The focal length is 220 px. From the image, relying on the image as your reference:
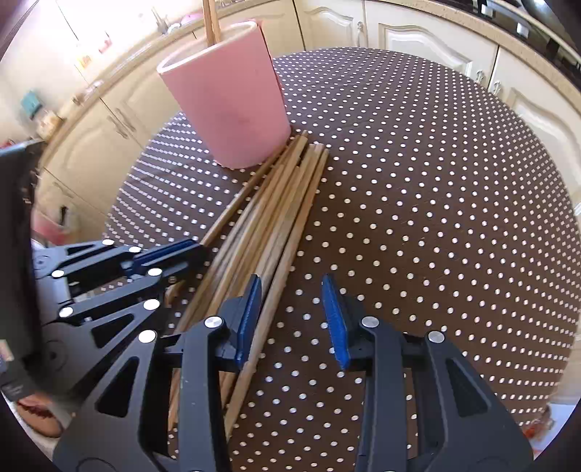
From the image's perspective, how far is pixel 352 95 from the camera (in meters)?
0.201

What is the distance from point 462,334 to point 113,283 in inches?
11.40

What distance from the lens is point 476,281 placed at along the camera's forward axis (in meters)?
0.104

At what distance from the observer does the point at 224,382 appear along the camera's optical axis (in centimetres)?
10.5

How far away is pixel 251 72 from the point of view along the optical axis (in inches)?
4.46

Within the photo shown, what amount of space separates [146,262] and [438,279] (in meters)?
0.177

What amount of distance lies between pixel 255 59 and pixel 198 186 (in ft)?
0.394

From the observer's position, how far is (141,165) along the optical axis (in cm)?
23.4

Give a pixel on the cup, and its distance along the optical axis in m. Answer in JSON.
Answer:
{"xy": [228, 97], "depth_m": 0.119}

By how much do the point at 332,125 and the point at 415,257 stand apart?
5.11 inches

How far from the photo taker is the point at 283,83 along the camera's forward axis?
23.7cm

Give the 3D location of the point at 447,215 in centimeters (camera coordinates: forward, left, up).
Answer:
(12.8, -10.8, 0.5)

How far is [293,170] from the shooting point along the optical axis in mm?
162

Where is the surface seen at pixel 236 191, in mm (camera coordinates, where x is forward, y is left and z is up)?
(173, 44, 25)

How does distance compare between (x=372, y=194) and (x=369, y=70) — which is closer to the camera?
(x=372, y=194)

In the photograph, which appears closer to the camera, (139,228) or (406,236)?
(406,236)

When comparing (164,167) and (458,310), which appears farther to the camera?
(164,167)

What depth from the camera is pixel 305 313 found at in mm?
123
